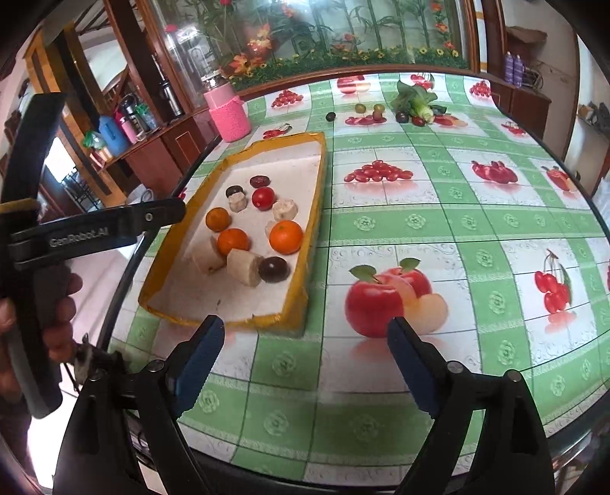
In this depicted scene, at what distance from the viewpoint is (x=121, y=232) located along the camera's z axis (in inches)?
3.88

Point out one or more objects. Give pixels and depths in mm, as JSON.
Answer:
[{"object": "pink knit-covered jar", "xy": [227, 110], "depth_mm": 440}, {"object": "red tomato", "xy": [262, 198], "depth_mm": 286}]

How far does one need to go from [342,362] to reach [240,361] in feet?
0.292

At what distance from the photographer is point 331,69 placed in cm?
98.7

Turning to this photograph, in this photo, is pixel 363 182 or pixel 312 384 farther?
pixel 363 182

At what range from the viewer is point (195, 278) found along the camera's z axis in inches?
10.14

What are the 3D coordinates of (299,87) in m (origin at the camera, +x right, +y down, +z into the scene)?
(-0.011, -0.465, 0.536)

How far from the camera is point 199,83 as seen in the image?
107.5cm

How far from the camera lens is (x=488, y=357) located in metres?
0.133

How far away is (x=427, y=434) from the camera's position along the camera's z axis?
117 millimetres

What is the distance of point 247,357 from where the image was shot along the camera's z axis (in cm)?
18.8

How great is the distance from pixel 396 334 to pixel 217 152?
0.542 metres

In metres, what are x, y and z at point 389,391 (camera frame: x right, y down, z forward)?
(0.065, 0.103, 0.145)

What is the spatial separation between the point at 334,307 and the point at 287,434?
116 mm

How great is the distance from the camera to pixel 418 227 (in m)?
0.230

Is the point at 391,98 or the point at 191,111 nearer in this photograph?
the point at 391,98

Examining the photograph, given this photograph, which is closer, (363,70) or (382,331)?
(382,331)

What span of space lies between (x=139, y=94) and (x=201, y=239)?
1.604 m
